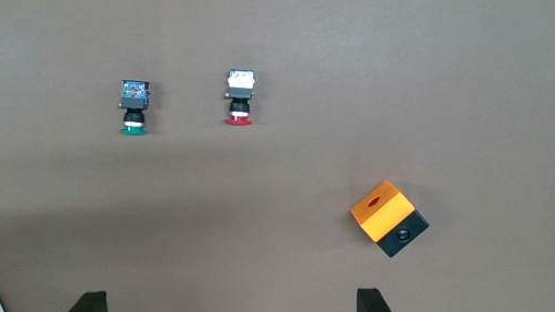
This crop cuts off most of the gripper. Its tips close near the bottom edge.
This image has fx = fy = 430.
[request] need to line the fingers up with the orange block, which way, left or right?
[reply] right
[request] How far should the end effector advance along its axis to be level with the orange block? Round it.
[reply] 40 cm
